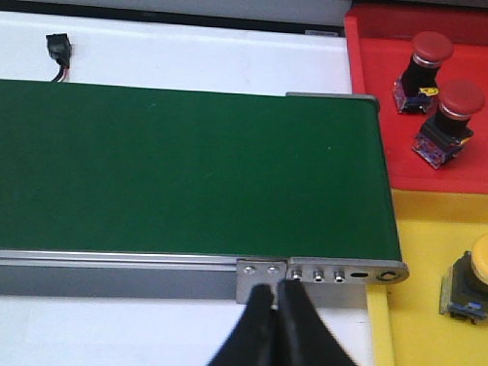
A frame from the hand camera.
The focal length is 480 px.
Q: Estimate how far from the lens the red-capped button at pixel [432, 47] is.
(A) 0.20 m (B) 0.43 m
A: B
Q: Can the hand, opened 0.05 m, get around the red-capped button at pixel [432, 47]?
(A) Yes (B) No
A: A
